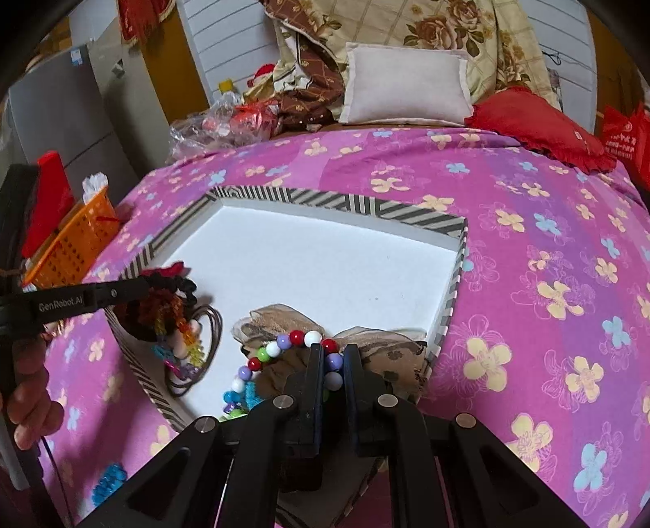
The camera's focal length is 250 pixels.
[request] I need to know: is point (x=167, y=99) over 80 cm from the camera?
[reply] Yes
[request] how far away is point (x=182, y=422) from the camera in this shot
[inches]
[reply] 4.7
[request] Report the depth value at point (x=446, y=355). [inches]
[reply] 5.6
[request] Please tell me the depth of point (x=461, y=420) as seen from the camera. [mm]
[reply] 59
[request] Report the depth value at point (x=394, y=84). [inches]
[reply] 23.9
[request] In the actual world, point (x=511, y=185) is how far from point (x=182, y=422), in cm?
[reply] 43.6
